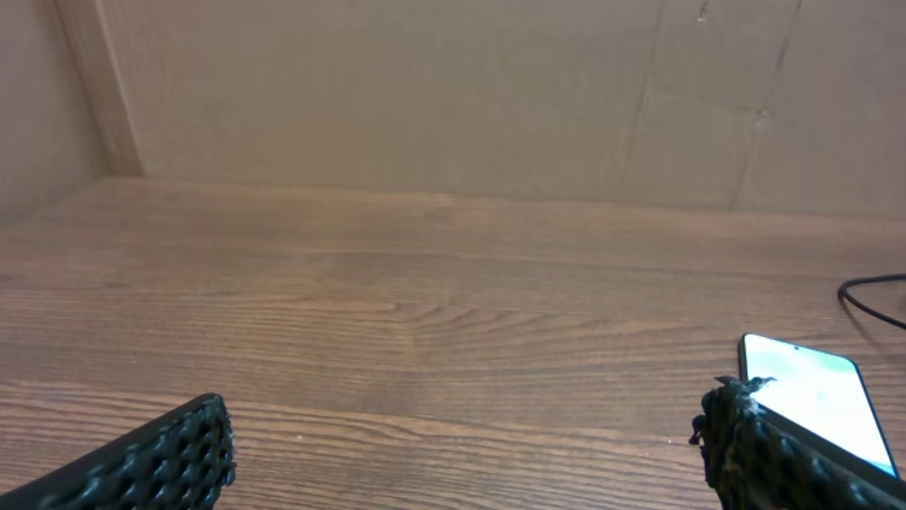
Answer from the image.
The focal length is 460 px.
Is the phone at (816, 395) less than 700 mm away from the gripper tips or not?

yep

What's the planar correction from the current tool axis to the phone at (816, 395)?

right 249 mm / down 152 mm

